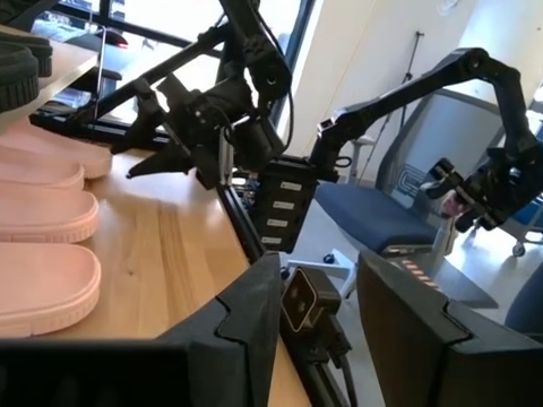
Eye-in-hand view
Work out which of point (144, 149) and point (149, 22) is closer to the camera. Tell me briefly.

It looks like point (144, 149) is nearer.

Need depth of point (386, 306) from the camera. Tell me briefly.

8.0cm or so.

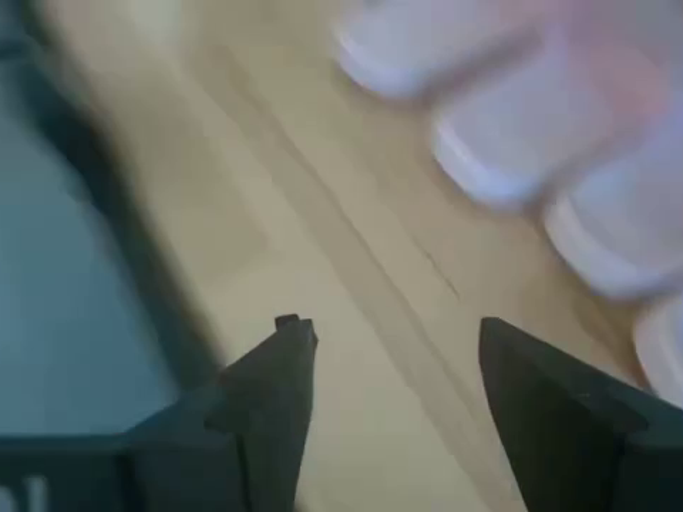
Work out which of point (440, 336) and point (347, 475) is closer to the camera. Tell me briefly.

It looks like point (347, 475) is nearer.

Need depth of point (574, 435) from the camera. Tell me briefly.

6.5cm or so.

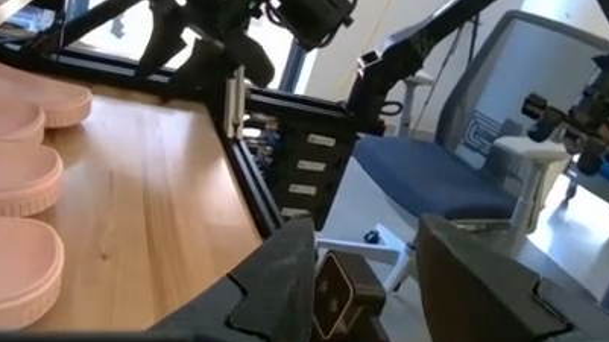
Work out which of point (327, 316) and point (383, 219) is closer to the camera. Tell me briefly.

It looks like point (327, 316) is nearer.

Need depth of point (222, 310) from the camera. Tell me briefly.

6.6cm or so.

